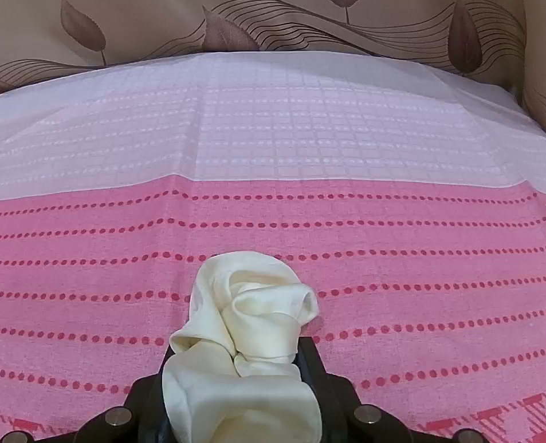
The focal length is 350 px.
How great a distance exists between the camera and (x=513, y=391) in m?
0.107

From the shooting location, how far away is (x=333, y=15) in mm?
323

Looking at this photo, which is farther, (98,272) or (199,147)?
(199,147)

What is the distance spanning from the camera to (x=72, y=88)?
0.293 m

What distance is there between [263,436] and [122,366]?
0.224ft

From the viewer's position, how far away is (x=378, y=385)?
11.3 centimetres

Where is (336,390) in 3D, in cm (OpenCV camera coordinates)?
(1.8, 4.6, 8.7)

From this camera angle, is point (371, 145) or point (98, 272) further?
point (371, 145)

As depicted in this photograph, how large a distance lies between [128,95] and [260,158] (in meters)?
0.149

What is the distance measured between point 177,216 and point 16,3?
332mm

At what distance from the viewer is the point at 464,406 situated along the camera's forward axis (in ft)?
0.344

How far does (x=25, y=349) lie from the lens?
112 mm

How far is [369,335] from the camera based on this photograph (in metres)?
0.128

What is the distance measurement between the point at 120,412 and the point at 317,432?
49 millimetres

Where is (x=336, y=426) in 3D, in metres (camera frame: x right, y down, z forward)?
(0.016, 0.048, 0.073)

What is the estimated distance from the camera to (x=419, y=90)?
0.292 metres

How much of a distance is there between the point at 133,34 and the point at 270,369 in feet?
1.113

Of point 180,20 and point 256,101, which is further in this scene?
point 180,20

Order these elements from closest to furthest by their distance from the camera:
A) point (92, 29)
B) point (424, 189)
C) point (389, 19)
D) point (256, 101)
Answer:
1. point (424, 189)
2. point (256, 101)
3. point (92, 29)
4. point (389, 19)

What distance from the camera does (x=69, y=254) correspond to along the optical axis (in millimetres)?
150

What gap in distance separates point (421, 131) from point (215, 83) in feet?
0.553

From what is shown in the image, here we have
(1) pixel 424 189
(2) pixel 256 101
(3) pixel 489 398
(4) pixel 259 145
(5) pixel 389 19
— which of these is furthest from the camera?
(5) pixel 389 19

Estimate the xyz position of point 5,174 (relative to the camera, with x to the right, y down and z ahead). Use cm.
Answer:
(-19.0, -3.9, 19.9)
